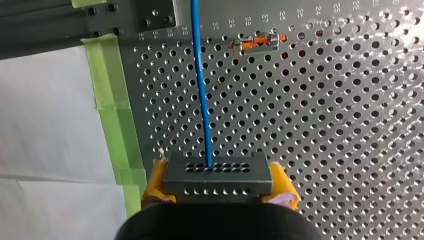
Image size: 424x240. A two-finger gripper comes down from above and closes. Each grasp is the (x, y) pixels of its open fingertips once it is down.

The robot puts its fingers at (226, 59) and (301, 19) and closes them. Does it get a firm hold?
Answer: Yes

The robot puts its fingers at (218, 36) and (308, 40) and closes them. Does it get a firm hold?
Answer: Yes

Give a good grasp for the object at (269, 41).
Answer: [[261, 60], [262, 19]]

